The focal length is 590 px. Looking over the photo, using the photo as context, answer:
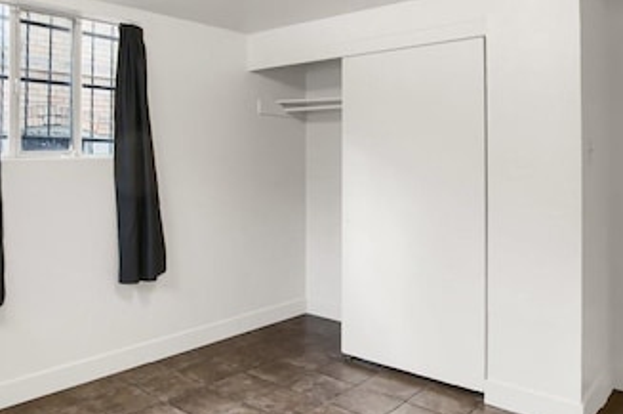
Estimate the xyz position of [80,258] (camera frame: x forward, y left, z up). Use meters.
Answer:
(3.59, 1.47, -0.33)

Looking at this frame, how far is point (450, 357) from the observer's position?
3.86m

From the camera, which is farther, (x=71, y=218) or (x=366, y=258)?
(x=366, y=258)

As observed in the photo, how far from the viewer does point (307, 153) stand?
17.5 ft

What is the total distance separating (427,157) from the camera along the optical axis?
3.83 metres

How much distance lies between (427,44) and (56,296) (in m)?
2.79

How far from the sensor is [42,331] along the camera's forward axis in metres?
3.40

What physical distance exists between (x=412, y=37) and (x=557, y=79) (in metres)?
0.92

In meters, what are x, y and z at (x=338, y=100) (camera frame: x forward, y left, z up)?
(4.64, -0.19, 0.85)

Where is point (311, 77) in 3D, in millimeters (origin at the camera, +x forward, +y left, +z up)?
(5241, 16, 1172)

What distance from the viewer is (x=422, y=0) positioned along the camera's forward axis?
3.77 m

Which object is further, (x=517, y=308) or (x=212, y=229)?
(x=212, y=229)

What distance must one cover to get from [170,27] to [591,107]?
8.87ft

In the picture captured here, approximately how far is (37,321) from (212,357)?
4.26ft

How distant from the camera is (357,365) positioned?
13.8 ft

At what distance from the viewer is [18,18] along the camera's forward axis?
10.5 feet

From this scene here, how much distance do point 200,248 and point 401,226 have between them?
1477 mm

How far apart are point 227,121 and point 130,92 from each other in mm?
982

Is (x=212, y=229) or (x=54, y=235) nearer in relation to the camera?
(x=54, y=235)

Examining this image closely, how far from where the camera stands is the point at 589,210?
3.43 m

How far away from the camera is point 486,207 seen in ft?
11.9
